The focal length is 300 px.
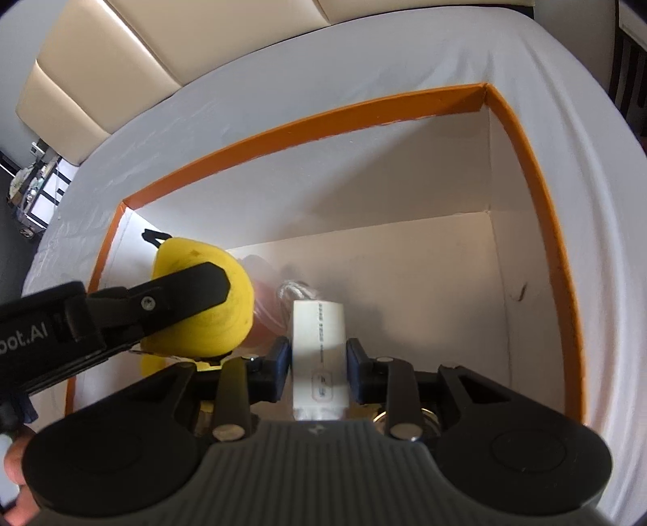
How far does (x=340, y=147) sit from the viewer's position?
0.558ft

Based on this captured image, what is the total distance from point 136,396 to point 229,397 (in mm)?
28

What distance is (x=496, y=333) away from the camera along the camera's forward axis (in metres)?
0.173

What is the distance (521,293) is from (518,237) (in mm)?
29

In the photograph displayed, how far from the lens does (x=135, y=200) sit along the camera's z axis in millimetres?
228

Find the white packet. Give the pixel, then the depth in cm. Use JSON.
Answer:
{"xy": [320, 344], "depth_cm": 13.1}

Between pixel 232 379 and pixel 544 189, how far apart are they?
0.121m

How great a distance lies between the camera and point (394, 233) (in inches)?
9.26

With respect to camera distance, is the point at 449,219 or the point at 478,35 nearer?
the point at 449,219

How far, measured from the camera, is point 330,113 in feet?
0.483

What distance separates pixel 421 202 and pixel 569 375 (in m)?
0.165

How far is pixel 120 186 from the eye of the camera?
0.578 meters

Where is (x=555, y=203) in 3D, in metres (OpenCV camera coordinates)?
(0.191, -0.056, 0.186)

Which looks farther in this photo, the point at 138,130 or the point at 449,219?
the point at 138,130

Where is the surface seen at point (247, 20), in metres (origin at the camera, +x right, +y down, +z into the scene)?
(-0.167, -0.584, 0.505)

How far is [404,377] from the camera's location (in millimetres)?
83

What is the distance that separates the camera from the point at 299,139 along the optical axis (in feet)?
0.547

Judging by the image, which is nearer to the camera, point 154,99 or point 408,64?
point 408,64
